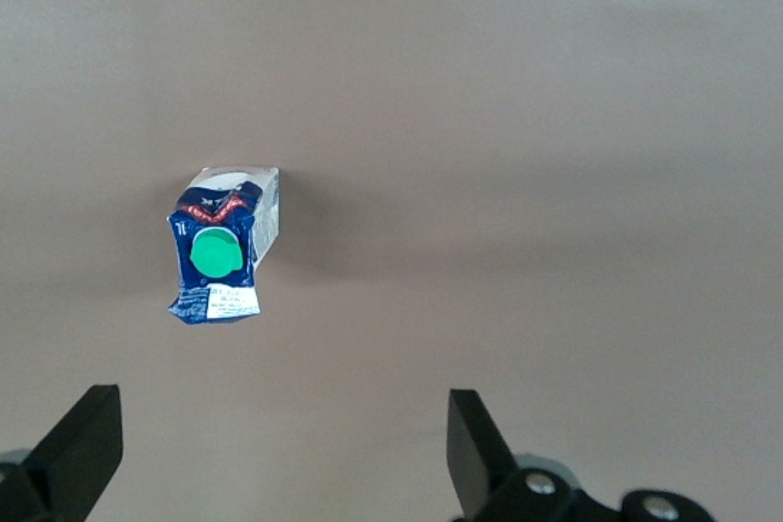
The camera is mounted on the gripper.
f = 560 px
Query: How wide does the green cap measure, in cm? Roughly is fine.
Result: 3 cm.
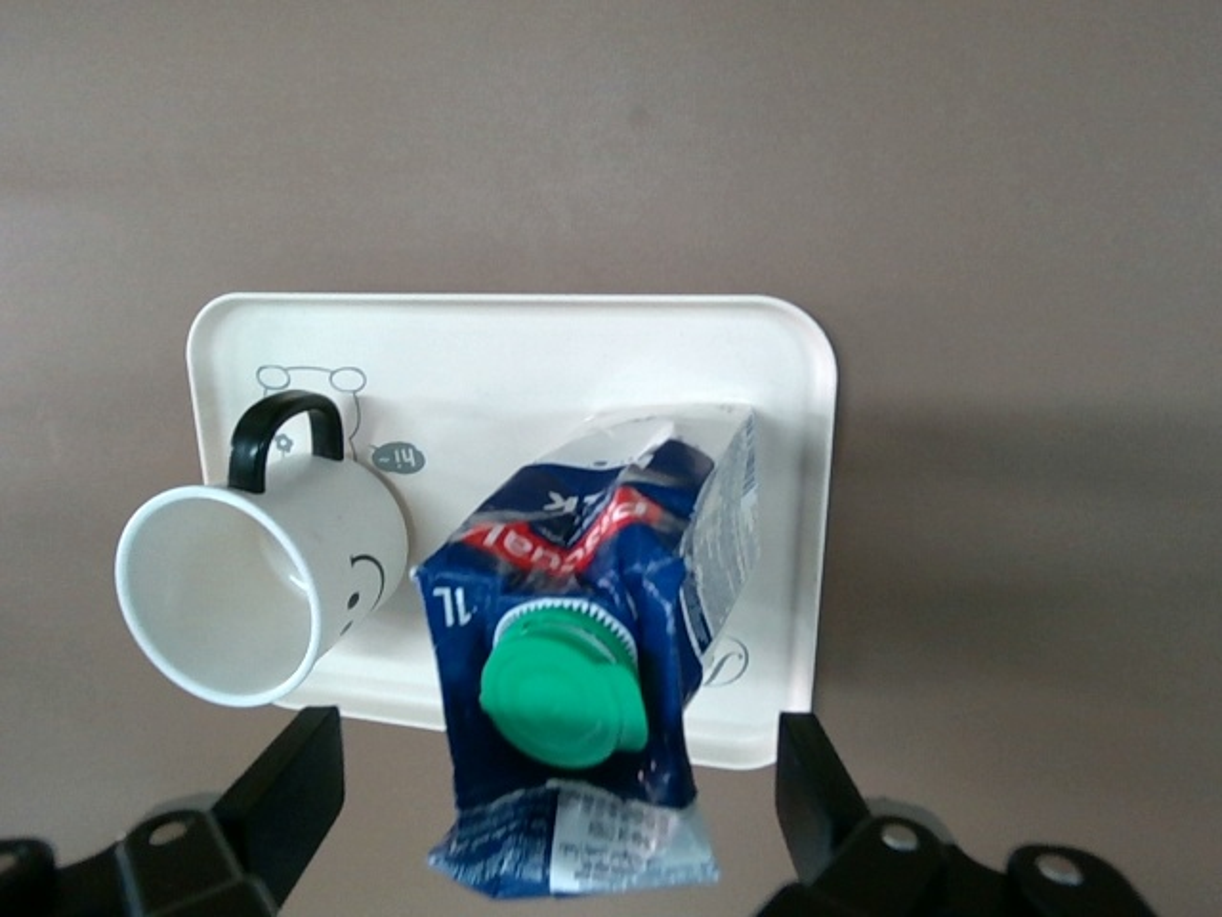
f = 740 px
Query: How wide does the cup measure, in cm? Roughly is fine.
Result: 8 cm.
